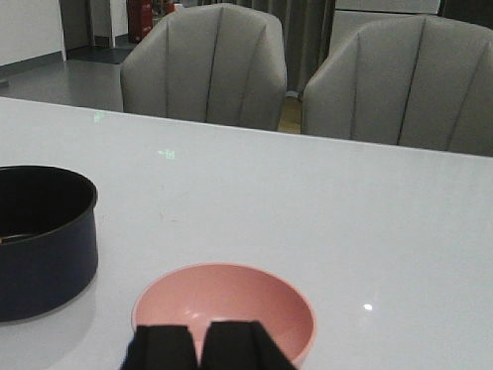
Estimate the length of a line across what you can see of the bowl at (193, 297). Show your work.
Actual size ≈ 13.2 cm
Edge pixels: (136, 302), (315, 320)
Size in the image = sqrt((315 - 136)^2 + (320 - 302)^2) = 180 px
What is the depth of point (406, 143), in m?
1.232
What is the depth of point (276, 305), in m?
0.400
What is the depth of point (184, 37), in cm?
139.5
